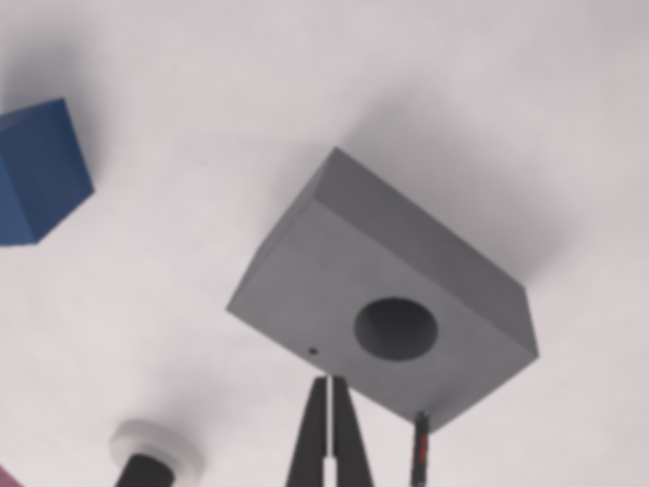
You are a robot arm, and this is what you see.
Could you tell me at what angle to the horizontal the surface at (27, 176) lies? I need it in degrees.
90
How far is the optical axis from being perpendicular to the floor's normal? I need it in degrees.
57
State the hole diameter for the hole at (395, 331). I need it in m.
0.04
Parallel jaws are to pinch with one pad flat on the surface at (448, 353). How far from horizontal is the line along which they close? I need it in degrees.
90
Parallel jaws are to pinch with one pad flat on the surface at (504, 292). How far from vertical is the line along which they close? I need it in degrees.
90
